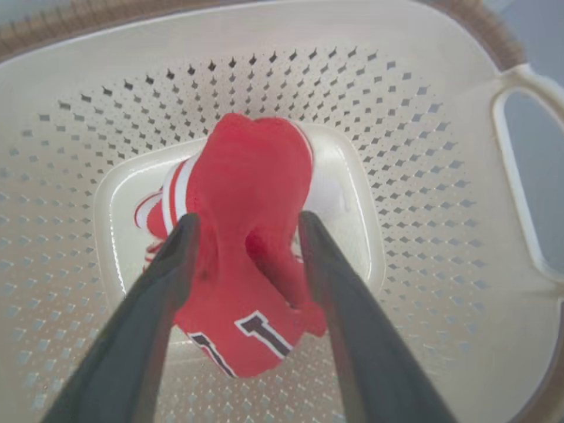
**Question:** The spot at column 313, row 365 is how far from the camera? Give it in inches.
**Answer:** It's roughly 8.9 in from the lens.

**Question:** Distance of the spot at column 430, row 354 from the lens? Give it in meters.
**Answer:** Its depth is about 0.212 m.

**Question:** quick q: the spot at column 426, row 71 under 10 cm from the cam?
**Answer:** No

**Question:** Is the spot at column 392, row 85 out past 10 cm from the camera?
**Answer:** Yes

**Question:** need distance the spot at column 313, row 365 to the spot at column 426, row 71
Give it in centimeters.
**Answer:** Somewhere around 22.1 cm.

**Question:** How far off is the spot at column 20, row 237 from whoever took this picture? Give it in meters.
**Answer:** Roughly 0.155 m.

